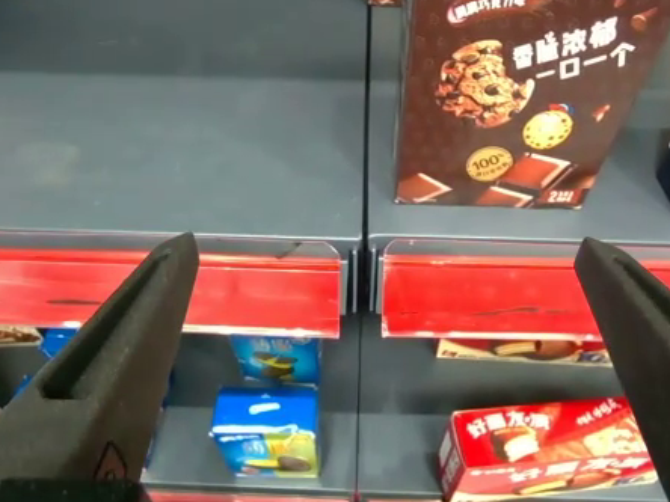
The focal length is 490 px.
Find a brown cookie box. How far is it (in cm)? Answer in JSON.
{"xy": [530, 64], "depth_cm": 18.2}
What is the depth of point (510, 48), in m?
0.178
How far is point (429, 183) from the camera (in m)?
0.229
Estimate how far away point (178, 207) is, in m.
0.241
